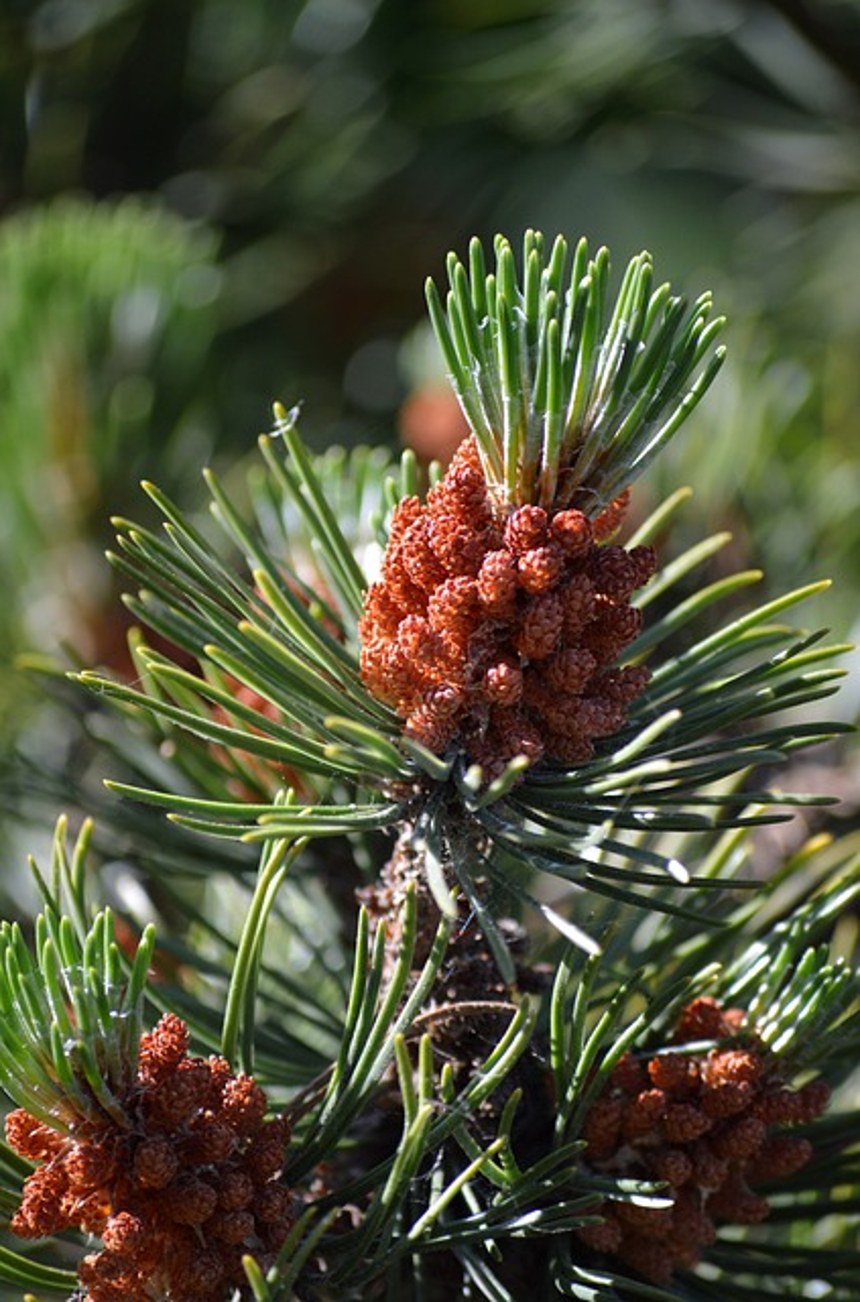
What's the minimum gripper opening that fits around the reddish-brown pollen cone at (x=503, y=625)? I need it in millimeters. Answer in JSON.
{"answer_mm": 34}
